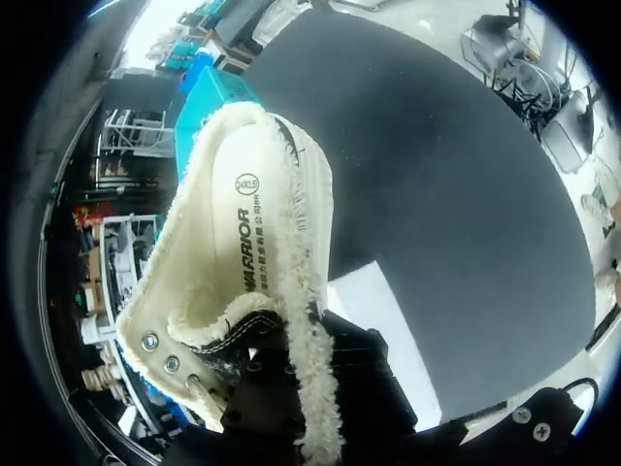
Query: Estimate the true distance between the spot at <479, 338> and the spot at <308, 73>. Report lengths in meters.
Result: 0.650m.
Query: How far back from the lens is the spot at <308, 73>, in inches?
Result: 14.9in.
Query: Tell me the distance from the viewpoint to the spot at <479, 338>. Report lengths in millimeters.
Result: 223mm.
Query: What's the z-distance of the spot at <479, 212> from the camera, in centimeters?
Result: 22.6cm.
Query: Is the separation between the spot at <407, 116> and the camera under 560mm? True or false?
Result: True.
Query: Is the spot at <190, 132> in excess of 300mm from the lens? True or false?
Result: True.
